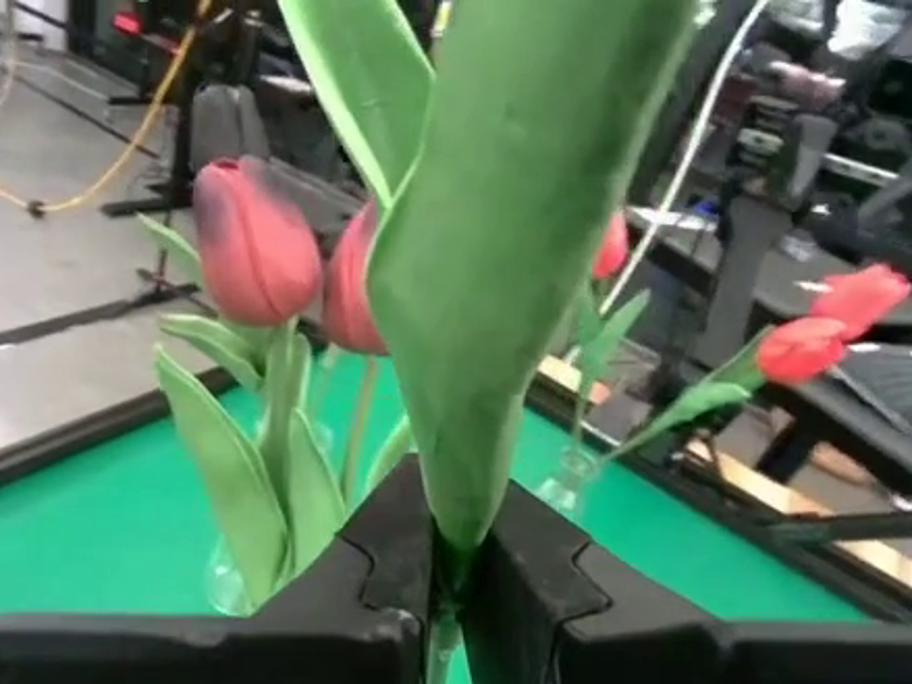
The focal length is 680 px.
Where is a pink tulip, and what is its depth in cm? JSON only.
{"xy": [256, 235], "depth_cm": 16.8}
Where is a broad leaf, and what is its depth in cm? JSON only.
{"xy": [356, 46], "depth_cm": 9.8}
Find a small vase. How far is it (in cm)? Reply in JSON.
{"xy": [570, 481], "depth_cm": 54.0}
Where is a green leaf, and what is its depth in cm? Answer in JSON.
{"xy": [250, 522], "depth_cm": 19.3}
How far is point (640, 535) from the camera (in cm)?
67.0
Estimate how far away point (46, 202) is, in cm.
282.3
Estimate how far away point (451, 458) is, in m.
0.08
